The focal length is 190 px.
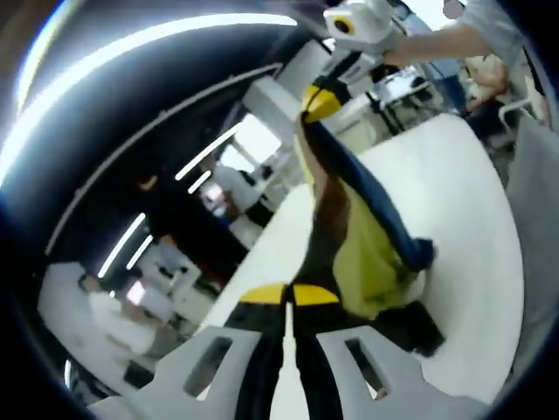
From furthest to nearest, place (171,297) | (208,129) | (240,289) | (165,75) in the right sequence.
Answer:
(208,129), (171,297), (165,75), (240,289)

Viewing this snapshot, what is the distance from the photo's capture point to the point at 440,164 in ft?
1.287

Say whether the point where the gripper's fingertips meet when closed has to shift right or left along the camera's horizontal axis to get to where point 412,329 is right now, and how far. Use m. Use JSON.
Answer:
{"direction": "right", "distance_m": 0.198}

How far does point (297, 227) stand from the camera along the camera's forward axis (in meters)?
0.847

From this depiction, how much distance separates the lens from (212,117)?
380.0 centimetres

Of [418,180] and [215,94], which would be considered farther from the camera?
[215,94]

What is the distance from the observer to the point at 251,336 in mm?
55

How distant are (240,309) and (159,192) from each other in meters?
1.360

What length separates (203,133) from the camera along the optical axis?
13.228ft

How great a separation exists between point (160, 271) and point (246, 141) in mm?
4697

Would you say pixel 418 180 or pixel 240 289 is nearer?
pixel 418 180

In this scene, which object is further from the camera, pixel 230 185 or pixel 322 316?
pixel 230 185

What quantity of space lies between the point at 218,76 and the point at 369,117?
108.36 inches

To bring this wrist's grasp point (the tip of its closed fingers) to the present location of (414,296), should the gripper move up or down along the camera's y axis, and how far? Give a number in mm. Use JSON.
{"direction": "down", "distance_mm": 111}

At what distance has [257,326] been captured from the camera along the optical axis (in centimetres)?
6.3

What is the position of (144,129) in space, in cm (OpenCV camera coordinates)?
(-202.1, -109.2, 189.0)

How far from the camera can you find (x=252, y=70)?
131.52 inches

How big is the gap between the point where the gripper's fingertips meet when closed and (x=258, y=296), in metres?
0.037

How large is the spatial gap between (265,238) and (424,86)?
1.134m

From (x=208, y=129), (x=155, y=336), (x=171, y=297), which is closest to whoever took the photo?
(x=155, y=336)

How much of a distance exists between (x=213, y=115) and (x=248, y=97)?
3.276 feet

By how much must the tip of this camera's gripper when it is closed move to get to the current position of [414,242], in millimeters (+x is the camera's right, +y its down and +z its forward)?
(221, 12, 138)

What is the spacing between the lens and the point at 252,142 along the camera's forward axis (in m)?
5.059

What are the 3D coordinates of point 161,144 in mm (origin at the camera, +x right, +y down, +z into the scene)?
(-2404, -1170, 2818)

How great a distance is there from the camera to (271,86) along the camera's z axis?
390.1 cm

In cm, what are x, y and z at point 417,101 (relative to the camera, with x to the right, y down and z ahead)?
(151.1, -122.3, 151.4)

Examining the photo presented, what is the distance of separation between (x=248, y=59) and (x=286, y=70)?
4.948 ft
